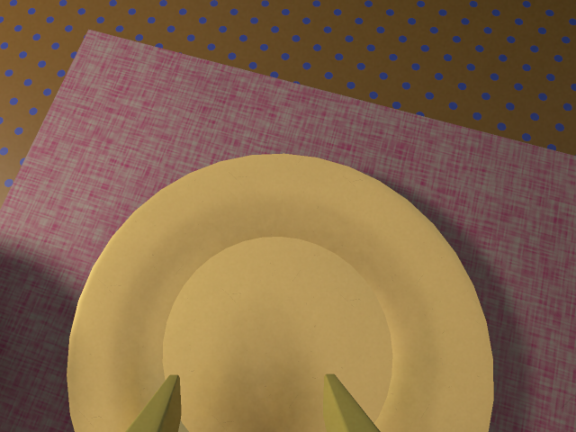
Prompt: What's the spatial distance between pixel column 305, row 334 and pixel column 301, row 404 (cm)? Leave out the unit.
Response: 3.4

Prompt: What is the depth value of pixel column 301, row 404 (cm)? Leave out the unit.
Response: 22.1

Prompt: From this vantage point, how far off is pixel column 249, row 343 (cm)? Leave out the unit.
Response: 22.8

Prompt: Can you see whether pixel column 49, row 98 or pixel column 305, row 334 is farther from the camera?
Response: pixel column 49, row 98

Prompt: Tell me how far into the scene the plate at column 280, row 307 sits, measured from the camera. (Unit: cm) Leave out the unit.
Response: 23.4

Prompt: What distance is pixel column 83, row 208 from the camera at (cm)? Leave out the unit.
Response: 24.7

